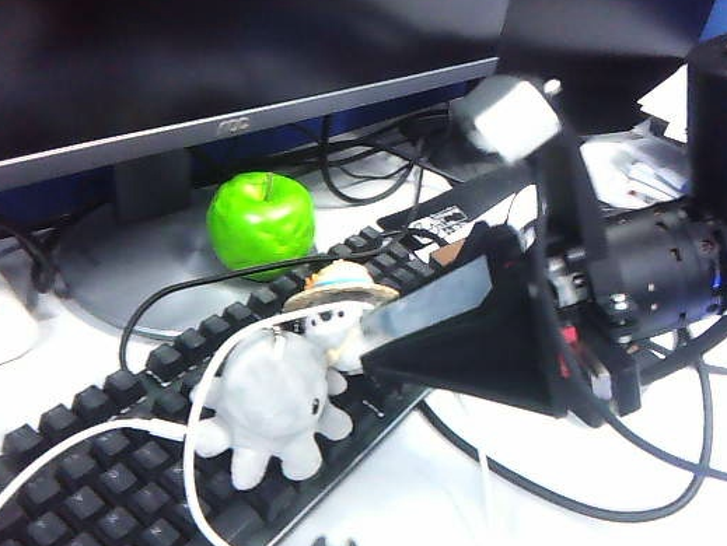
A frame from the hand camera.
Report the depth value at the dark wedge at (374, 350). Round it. I'd say 0.28 m.
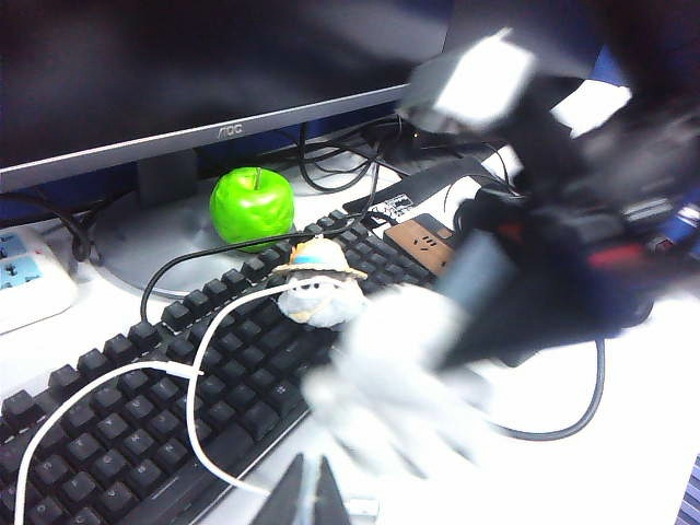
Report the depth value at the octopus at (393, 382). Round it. I'd say 0.20 m.
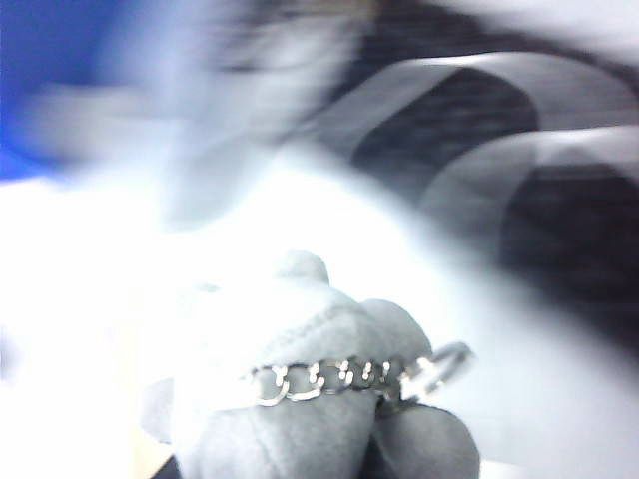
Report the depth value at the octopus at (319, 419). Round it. I'd say 0.07 m.
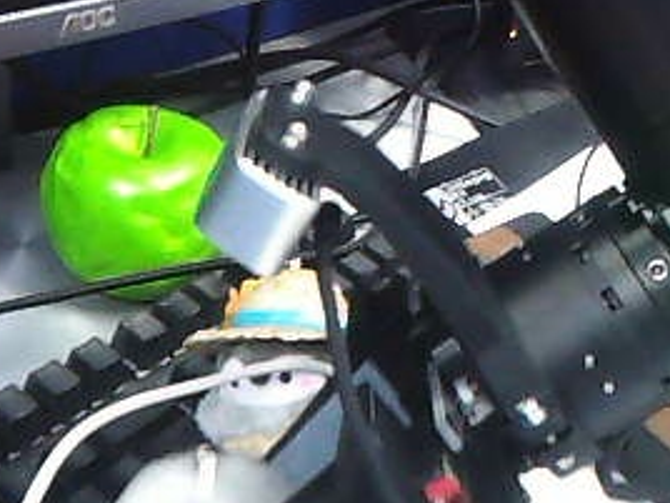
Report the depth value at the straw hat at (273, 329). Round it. I'd say 0.37 m.
